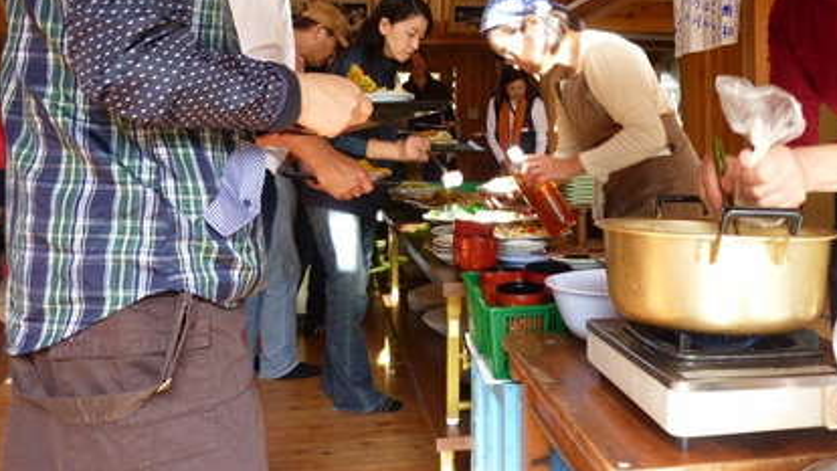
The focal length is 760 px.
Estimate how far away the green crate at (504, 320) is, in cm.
159.0
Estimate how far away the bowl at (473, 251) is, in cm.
192.2
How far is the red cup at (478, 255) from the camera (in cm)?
192.2
